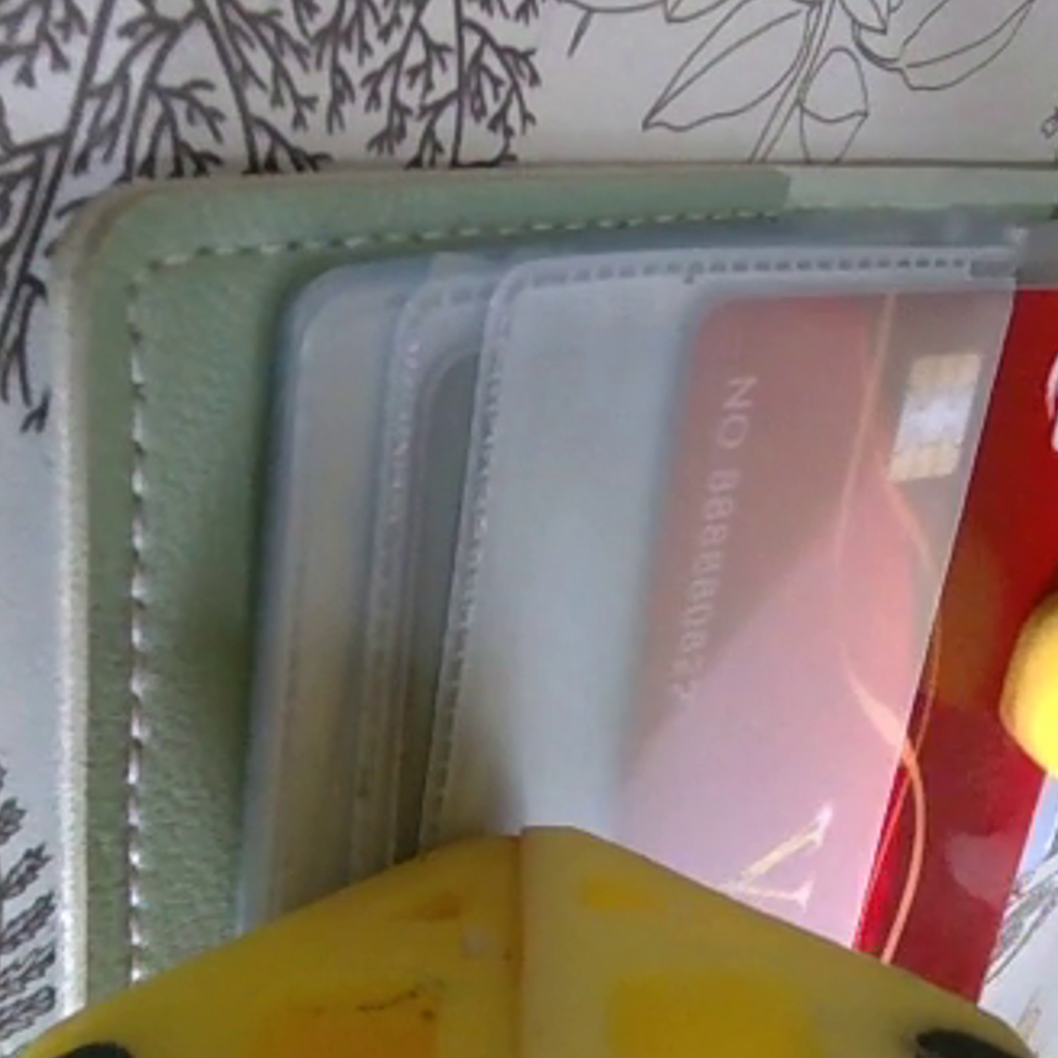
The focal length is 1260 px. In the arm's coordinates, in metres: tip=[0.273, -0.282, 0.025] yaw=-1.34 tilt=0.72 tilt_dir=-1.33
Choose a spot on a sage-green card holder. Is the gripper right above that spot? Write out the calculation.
Sage-green card holder: pixel (182, 272)
Where the gripper would land: (432, 822)
Error right in the image ≈ -0.017 m
Error up in the image ≈ 0.050 m
Image right, in the arm's axes = (cos(yaw), sin(yaw)) = (cos(-1.34), sin(-1.34)) = (0.229, -0.973)
Image up, in the arm's axes = (-sin(yaw), cos(yaw)) = (0.973, 0.229)
Move = error right · image right + error up · image up = -0.017 · (0.229, -0.973) + 0.050 · (0.973, 0.229) = (0.045, 0.028) m
Target = tip + move = (0.273, -0.282) + (0.045, 0.028) = (0.318, -0.254) m
Distance to move = √(0.045² + 0.028²) = 0.053 m
Lined up (within 0.02 m)? 0.053 ≥ 0.02, so no
